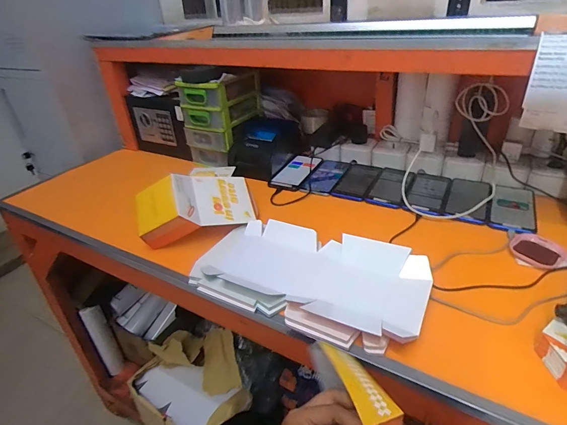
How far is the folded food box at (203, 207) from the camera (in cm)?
64.9
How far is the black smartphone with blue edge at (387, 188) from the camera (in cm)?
77.3
